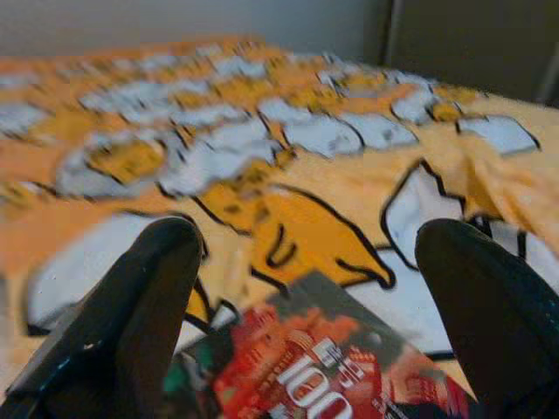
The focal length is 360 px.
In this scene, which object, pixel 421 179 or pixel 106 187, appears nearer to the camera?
pixel 421 179

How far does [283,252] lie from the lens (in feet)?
0.94

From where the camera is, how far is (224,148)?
476 millimetres

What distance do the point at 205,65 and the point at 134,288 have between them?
0.86 metres

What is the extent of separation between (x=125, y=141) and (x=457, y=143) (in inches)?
17.82

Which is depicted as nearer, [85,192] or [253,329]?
[253,329]

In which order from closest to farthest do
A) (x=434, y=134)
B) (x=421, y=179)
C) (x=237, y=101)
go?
1. (x=421, y=179)
2. (x=434, y=134)
3. (x=237, y=101)

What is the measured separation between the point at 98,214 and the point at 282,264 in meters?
0.20

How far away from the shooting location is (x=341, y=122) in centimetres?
54.1

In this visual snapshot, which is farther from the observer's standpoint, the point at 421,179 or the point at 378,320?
the point at 421,179

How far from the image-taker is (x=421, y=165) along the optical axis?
0.32 metres

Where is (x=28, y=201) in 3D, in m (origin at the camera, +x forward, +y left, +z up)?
(0.379, 0.273, 0.008)

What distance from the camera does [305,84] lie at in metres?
0.71

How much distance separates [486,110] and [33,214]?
634mm

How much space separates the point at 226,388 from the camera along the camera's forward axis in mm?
203

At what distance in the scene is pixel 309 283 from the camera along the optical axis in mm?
261

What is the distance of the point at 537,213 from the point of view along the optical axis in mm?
273

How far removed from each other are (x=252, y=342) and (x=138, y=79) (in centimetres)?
70.8

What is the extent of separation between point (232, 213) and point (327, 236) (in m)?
0.10

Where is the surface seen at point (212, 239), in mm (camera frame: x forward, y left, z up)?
(311, 61, -27)

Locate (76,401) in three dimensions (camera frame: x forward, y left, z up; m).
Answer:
(0.055, 0.032, -0.030)

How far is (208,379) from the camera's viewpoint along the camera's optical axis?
0.21 metres

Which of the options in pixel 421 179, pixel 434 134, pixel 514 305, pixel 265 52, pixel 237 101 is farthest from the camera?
pixel 265 52
